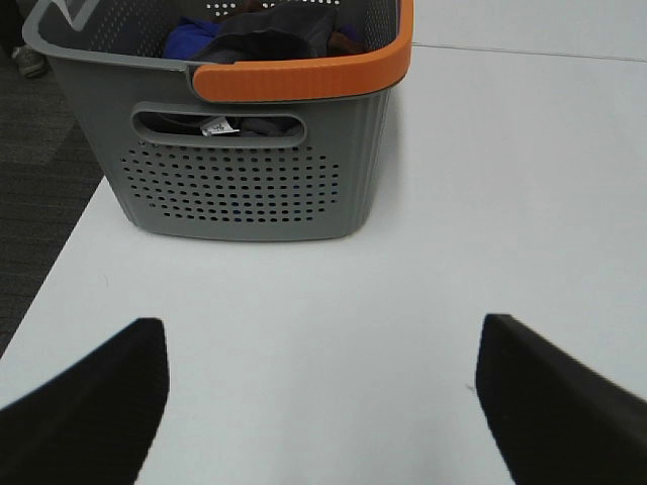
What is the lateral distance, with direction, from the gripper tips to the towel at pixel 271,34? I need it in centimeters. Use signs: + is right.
-4.2

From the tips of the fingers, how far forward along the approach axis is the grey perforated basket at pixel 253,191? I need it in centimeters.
28.2

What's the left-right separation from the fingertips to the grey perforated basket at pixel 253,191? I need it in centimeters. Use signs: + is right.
-5.1

